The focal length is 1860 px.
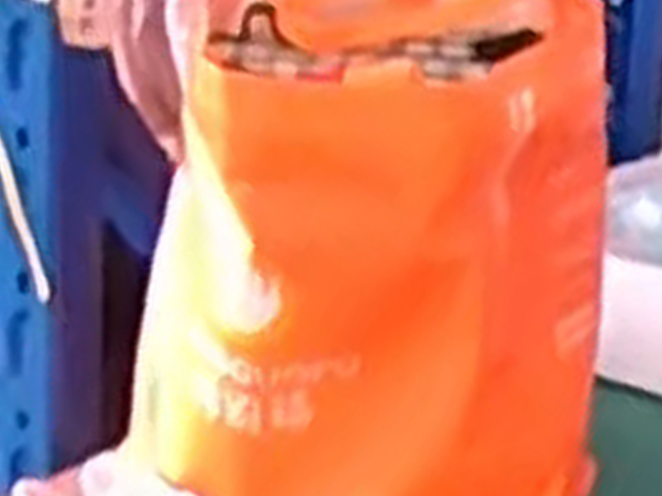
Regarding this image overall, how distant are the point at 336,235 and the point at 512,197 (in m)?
0.085

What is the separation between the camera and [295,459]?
0.799 metres

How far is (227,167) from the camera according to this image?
2.433 ft

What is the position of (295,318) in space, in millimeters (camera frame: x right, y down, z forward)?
(-14, 29, 768)

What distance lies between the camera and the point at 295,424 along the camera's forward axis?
79.3 centimetres

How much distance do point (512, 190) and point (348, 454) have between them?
0.132m

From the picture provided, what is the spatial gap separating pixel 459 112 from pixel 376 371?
119mm

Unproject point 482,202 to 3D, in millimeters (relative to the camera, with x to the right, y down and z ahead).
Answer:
(62, -19, 764)

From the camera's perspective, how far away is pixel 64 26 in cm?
86.2

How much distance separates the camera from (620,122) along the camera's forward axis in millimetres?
1304

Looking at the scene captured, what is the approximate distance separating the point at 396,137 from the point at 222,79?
0.073 metres

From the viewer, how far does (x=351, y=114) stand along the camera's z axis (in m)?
0.722

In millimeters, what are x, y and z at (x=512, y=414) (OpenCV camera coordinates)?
(79, 72, 811)

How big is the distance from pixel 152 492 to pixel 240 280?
0.134m

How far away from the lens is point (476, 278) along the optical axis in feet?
2.521

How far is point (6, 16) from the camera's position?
34.71 inches

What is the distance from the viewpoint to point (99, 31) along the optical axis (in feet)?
2.899

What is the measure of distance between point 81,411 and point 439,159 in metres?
0.315
